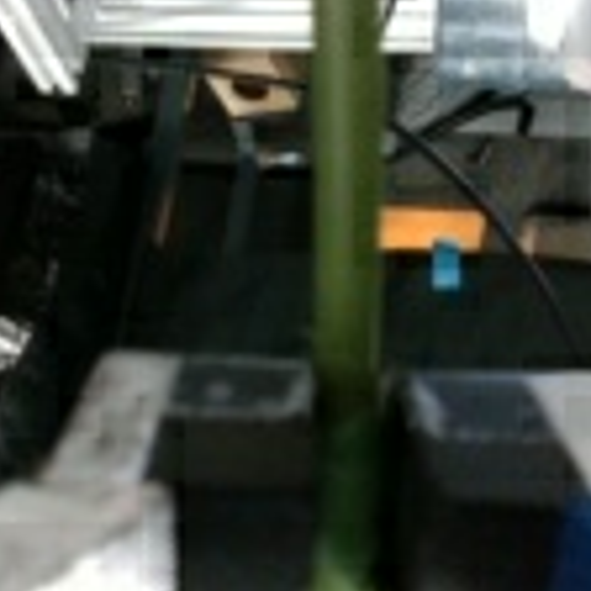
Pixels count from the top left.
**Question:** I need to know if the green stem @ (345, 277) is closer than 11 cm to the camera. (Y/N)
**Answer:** Y

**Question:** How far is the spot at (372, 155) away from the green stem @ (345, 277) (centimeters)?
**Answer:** about 1.1 cm

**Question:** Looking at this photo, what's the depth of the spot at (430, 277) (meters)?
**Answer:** about 1.103 m

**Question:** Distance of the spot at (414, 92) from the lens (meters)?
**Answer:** about 1.568 m

